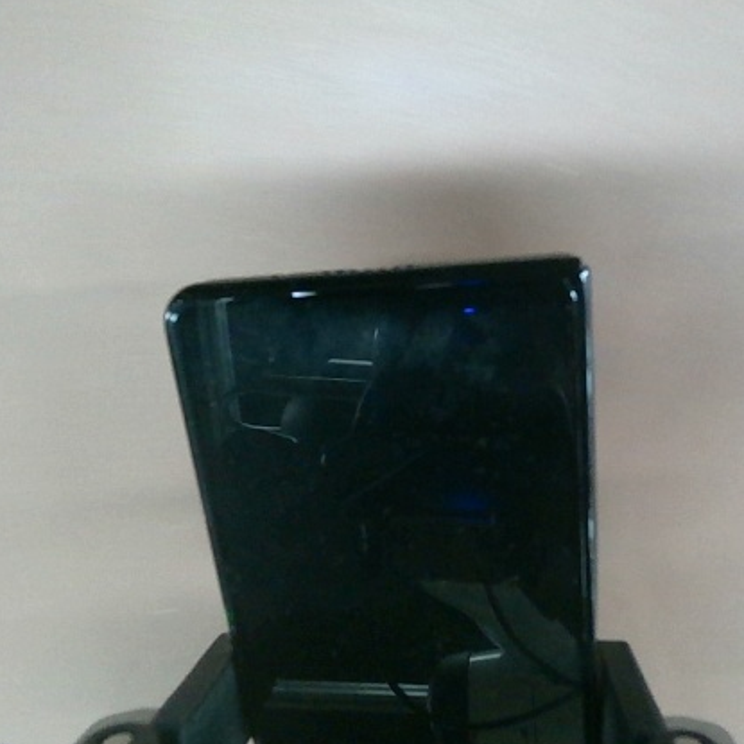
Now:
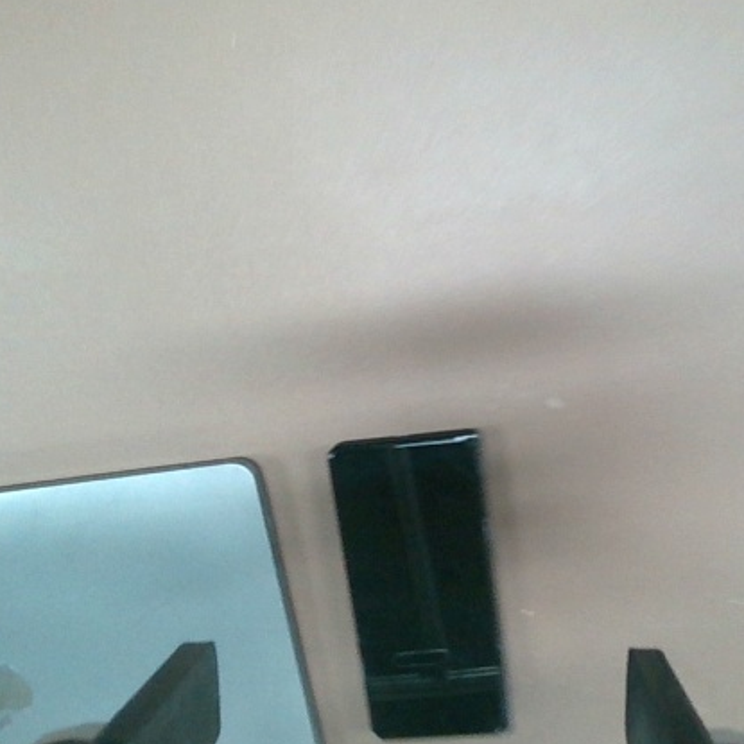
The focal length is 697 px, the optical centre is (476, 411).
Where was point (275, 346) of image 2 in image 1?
out of view
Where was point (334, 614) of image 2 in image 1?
out of view
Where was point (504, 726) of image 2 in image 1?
out of view
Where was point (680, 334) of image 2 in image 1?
[26, 230]
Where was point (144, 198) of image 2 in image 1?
out of view
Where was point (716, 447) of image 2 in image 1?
[111, 406]
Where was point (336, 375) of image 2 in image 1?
out of view
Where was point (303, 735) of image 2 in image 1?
out of view
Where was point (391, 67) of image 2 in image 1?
out of view
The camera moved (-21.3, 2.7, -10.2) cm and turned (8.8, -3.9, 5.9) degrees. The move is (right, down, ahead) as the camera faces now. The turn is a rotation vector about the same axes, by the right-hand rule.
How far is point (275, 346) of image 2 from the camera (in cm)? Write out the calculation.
In image 1: out of view, so can't triangulate
Estimated depth ≈ 32.2 cm
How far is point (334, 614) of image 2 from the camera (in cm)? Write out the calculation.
In image 1: out of view, so can't triangulate
Estimated depth ≈ 35.5 cm
